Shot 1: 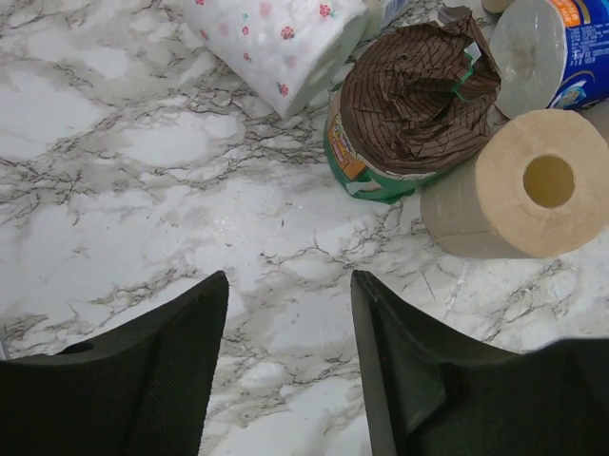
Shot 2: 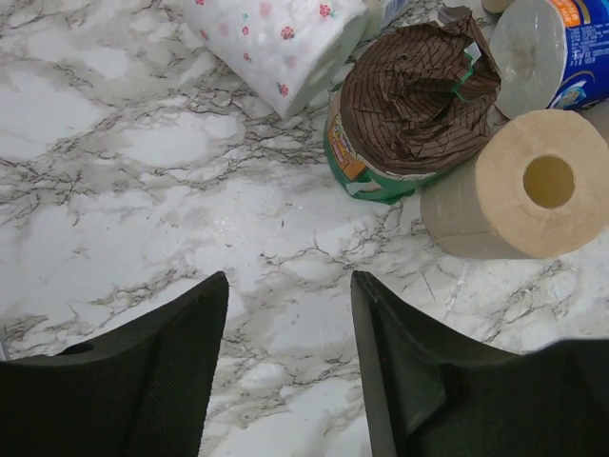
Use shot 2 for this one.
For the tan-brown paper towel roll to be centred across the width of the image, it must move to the left.
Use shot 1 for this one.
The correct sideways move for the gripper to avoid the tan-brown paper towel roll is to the left.
